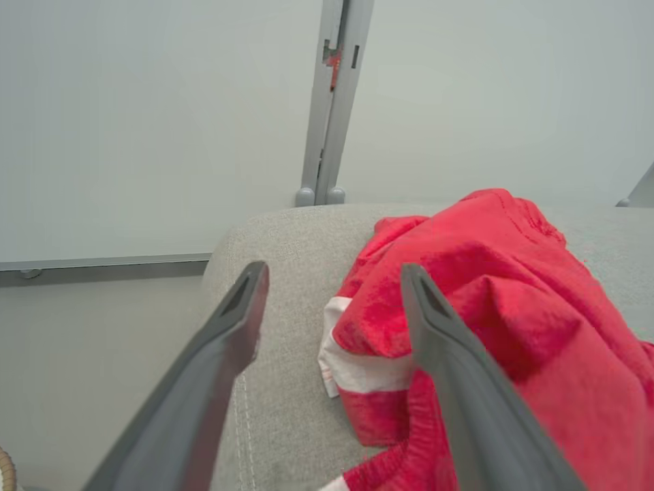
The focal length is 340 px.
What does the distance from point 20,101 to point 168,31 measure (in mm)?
238

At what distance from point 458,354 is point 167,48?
565mm

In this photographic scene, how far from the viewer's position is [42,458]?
1.412 ft

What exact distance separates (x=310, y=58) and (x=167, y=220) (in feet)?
1.280

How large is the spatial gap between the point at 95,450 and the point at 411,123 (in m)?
0.749

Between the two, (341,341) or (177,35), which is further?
(177,35)

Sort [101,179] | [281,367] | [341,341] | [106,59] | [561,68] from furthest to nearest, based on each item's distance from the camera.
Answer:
[561,68] → [101,179] → [106,59] → [281,367] → [341,341]

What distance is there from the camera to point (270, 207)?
2.232ft

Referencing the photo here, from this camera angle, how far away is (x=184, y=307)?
67.3 cm

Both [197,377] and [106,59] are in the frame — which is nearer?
[197,377]

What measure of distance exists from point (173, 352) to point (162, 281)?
0.187 meters

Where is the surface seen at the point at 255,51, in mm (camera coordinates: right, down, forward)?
(-110, -299, 506)

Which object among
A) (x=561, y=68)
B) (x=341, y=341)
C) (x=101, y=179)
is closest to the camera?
(x=341, y=341)

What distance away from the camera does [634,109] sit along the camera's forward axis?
0.775m

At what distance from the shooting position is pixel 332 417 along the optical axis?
20.3 centimetres

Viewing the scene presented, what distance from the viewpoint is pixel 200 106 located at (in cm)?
53.0

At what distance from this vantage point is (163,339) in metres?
0.608

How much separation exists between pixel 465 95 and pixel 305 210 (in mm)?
456

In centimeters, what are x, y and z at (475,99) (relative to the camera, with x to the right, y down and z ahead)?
(29.3, -28.7, 65.7)

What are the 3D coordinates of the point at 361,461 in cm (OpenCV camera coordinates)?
(1.9, 12.0, 18.4)

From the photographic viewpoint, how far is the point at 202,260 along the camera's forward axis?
2.338 ft

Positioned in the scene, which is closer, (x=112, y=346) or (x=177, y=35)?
(x=177, y=35)

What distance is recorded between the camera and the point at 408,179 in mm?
734
